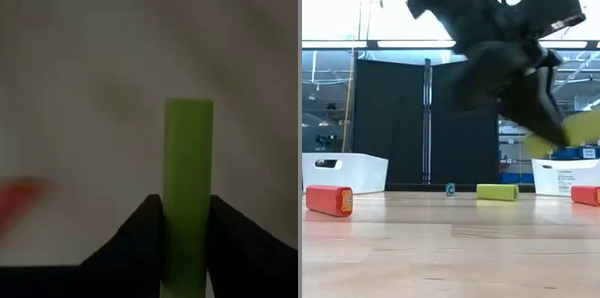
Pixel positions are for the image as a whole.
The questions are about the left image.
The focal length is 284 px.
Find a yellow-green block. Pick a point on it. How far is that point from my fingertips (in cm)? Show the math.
Where the fingertips would meet: at (186, 209), depth ≈ 11.0 cm
Yellow-green block: at (188, 166), depth ≈ 8.5 cm
Ahead = object depth - fingertip depth = 8.5 - 11.0 = -2.5 cm
Right of the fingertips ≈ -0.2 cm
Down from the fingertips ≈ -1.7 cm
Distance = √(ahead² + right² + down²) = √((-2.5)² + (-0.2)² + (-1.7)²) = 3.0 cm
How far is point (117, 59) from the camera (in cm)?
20.0
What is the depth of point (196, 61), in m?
0.177
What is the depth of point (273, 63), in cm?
15.9
